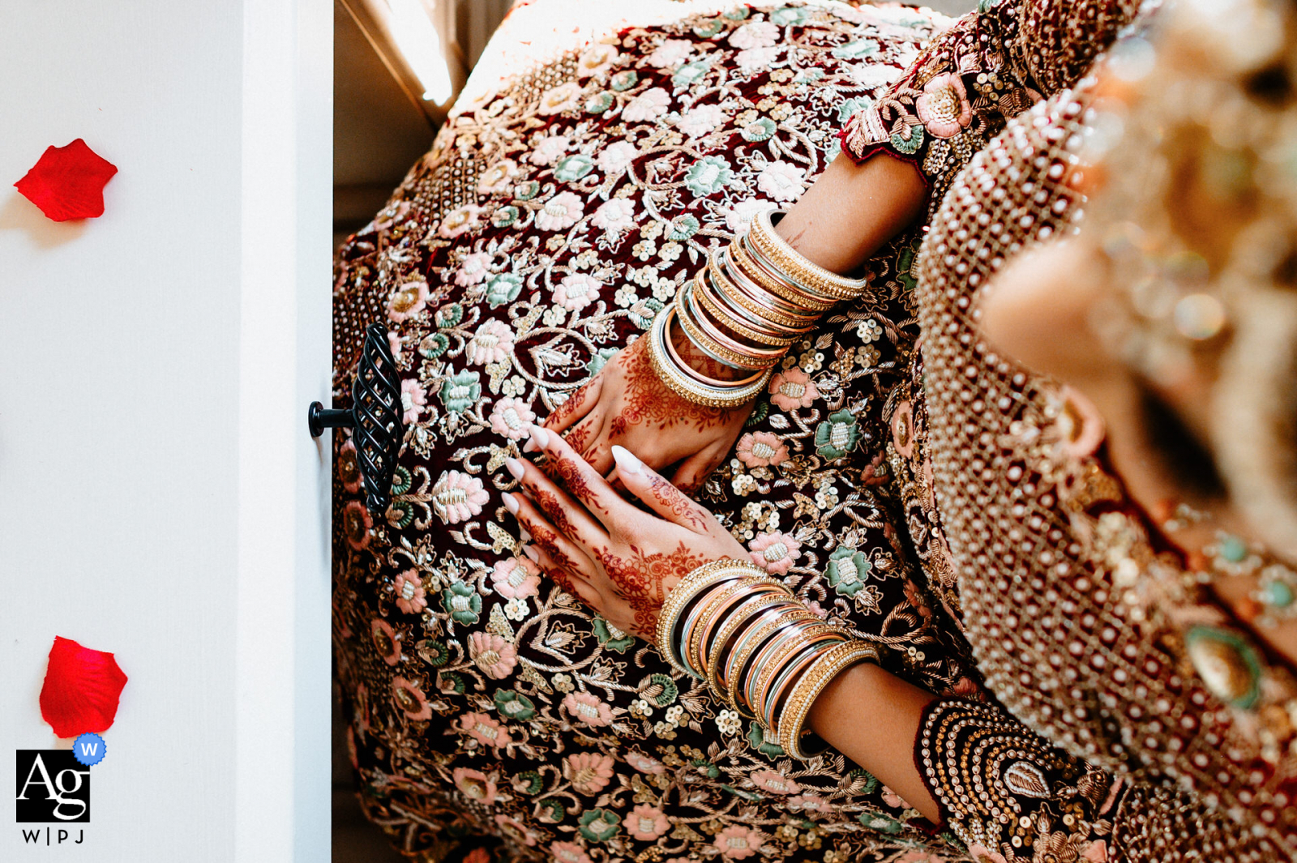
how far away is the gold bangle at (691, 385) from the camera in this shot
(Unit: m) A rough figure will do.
Approximately 0.59m.
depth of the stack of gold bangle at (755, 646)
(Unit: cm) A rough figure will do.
Approximately 55cm.
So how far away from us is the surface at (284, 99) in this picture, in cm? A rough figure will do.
Approximately 54cm.
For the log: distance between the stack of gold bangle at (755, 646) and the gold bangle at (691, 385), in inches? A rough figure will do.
Approximately 6in.
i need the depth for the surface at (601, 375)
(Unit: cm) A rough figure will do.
Approximately 62cm.
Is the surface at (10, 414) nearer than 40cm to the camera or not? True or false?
False.
